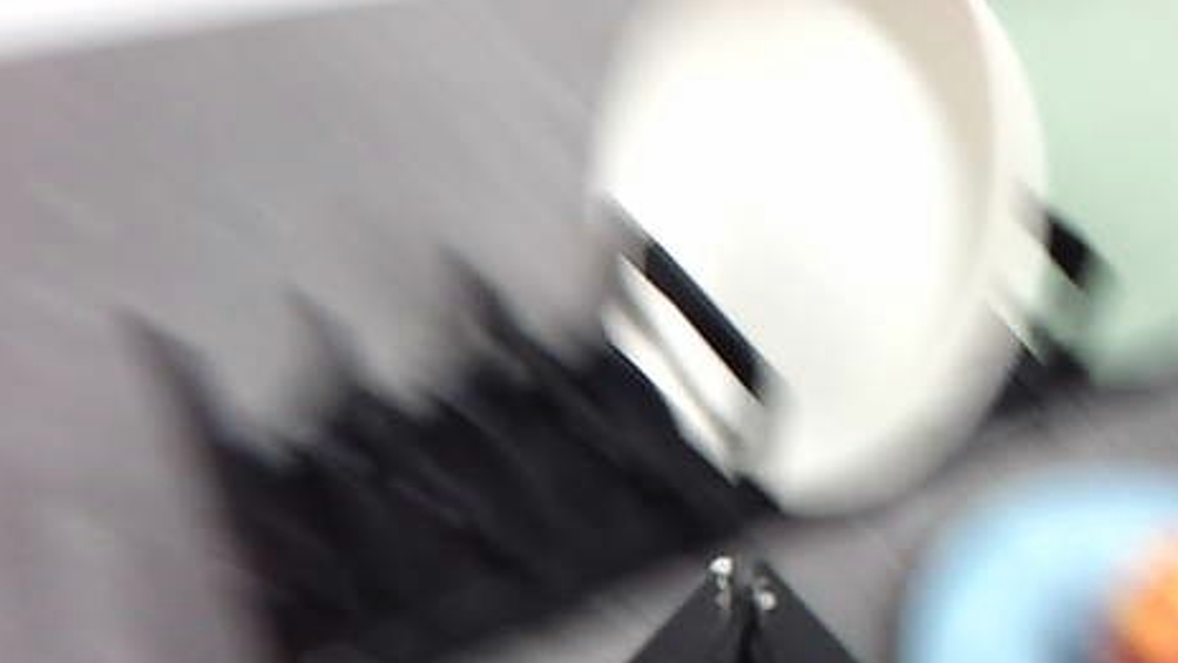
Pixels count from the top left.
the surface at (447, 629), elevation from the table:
25 millimetres
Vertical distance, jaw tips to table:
231 millimetres
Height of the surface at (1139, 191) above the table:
82 millimetres
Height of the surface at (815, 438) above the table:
48 millimetres
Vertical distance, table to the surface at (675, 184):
77 millimetres
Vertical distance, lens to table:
338 millimetres
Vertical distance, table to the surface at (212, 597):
0 millimetres
